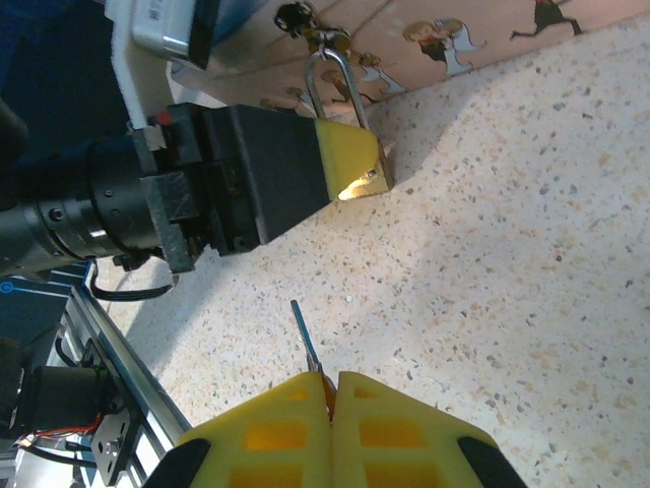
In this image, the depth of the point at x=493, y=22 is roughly 15.6 cm.
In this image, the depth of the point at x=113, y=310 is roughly 48.4 cm.
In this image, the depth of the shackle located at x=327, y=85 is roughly 21.9 cm.
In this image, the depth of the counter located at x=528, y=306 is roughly 14.4 cm.
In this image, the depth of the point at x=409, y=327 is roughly 17.8 cm.
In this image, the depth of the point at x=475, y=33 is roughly 16.3 cm.
